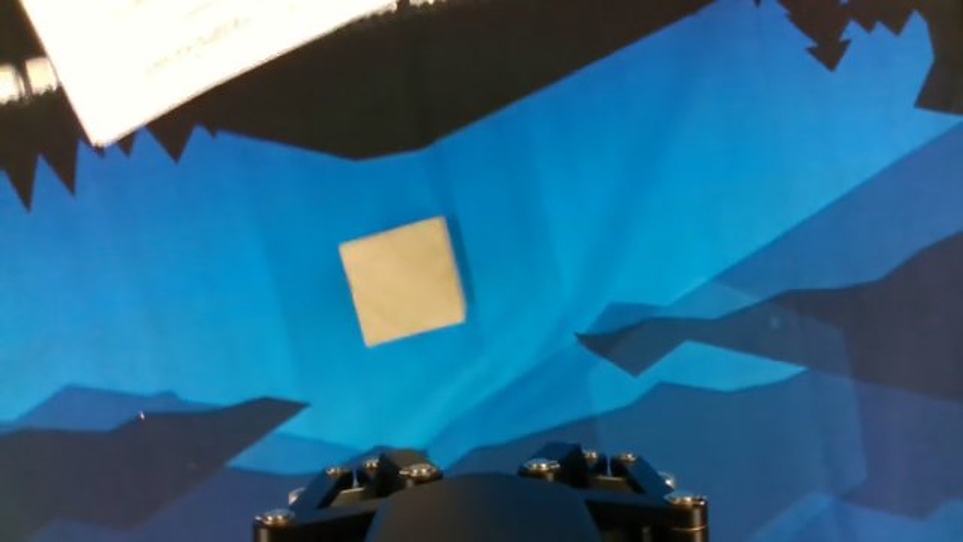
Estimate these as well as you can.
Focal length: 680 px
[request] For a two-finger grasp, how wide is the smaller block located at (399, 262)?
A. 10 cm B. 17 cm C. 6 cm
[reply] C
